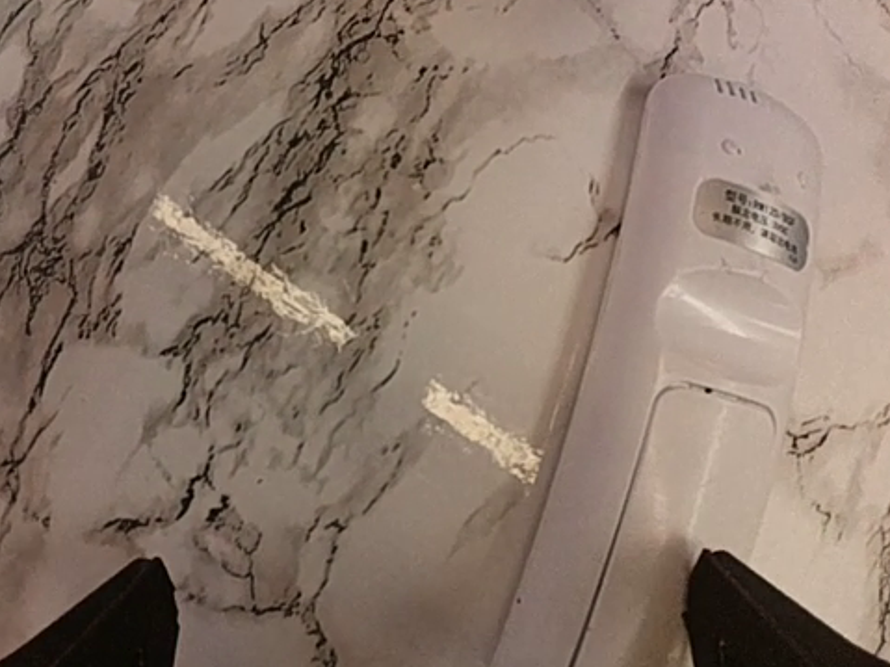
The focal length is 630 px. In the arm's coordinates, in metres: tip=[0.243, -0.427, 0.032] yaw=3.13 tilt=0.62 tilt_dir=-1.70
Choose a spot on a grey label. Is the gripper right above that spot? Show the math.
Grey label: at (732, 214)
Going straight down, the gripper lands at: (421, 564)
Gap right in the image ≈ 0.058 m
Gap up in the image ≈ 0.066 m
Image right, in the arm's axes = (cos(yaw), sin(yaw)) = (cos(3.13), sin(3.13)) = (-1.000, 0.012)
Image up, in the arm's axes = (-sin(yaw), cos(yaw)) = (-0.012, -1.000)
Move = gap right × image right + gap up × image up = 0.058 × (-1.000, 0.012) + 0.066 × (-0.012, -1.000) = (-0.059, -0.065) m
Goal = tip + move = (0.243, -0.427) + (-0.059, -0.065) = (0.184, -0.492) m
Length of the move = √((-0.059)² + (-0.065)²) = 0.088 m
Lined up (within 0.02 m)? 0.088 ≥ 0.02, so no
